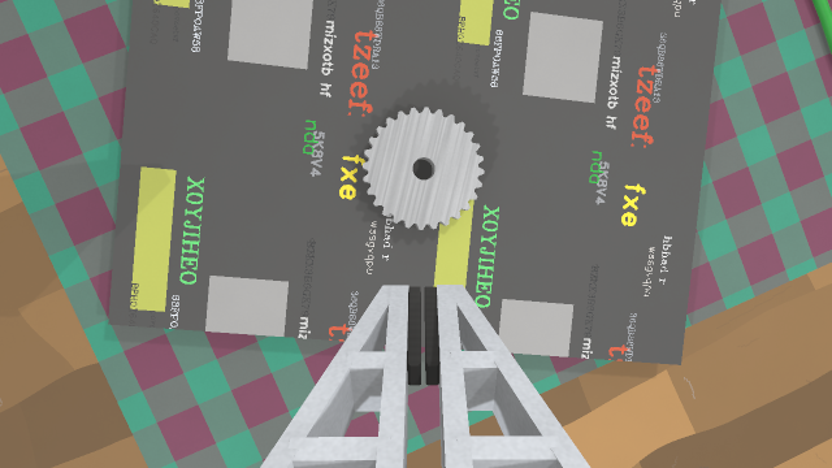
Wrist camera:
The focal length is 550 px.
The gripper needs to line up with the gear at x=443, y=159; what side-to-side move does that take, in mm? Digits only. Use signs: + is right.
9
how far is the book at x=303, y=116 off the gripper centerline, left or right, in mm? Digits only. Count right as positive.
-46
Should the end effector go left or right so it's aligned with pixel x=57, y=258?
left
